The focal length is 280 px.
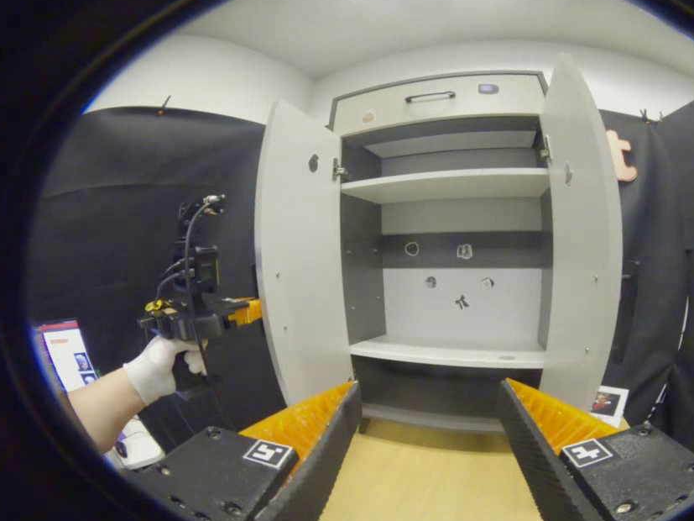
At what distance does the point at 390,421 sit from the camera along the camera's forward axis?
63.3 centimetres

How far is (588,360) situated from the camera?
0.650 feet

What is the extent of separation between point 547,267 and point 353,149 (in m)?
0.642

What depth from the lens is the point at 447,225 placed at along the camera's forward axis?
0.815 m

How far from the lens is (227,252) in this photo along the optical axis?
1.043 metres

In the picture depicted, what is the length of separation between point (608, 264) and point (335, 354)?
22.86 inches

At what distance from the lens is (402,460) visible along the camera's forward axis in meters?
0.574

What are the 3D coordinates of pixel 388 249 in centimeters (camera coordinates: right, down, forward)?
(14.4, -4.1, 92.3)

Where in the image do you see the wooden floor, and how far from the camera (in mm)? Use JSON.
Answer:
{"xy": [431, 486], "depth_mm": 441}

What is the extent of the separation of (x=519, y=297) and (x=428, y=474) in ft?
2.238

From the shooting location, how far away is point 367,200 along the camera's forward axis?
799 millimetres

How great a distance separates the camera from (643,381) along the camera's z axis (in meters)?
0.509

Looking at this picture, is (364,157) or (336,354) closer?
(336,354)

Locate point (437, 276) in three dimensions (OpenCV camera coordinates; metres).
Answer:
(0.295, 0.060, 0.843)

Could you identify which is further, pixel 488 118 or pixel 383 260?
pixel 383 260

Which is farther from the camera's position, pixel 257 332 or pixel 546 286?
pixel 257 332

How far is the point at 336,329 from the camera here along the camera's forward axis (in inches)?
24.61

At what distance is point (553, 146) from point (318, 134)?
471 mm
